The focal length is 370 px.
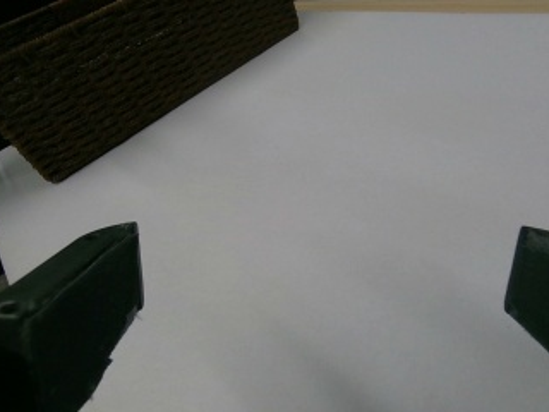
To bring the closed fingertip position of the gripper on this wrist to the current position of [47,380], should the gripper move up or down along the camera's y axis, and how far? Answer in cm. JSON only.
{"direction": "down", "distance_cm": 1.8}

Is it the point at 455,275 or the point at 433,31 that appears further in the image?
the point at 433,31

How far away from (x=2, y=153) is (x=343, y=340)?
0.545 meters

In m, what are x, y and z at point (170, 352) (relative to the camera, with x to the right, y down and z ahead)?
(-0.058, 0.082, 0.209)

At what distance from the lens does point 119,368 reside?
213 millimetres

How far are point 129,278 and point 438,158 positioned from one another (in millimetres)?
228

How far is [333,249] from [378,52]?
266mm

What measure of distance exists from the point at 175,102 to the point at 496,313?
393 mm

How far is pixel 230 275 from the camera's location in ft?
0.776

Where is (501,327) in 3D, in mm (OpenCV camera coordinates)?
(102, 54, 163)

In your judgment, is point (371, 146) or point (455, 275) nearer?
point (455, 275)

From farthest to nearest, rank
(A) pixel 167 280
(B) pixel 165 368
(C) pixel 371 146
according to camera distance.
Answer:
(C) pixel 371 146 > (A) pixel 167 280 > (B) pixel 165 368

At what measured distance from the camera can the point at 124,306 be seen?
0.081 metres

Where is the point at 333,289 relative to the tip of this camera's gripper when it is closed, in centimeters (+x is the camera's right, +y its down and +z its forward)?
(2.1, 3.7, 9.3)

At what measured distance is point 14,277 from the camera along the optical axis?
0.303 metres

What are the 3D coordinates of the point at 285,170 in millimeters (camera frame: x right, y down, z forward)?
(9, -28, 295)

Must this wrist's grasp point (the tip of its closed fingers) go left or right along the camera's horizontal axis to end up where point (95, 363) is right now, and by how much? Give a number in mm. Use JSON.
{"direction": "left", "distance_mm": 46}

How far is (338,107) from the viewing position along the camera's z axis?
1.115 ft

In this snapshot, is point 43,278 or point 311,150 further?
point 311,150

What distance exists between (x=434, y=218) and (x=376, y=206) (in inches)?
1.45

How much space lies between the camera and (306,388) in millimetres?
172

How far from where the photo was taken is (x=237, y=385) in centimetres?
18.4

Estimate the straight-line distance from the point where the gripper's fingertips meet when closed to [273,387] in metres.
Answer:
0.103

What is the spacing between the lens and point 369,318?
0.612ft

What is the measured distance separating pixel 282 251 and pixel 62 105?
28.3 centimetres

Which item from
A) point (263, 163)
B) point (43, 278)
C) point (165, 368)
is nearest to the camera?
point (43, 278)

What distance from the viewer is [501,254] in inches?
7.38
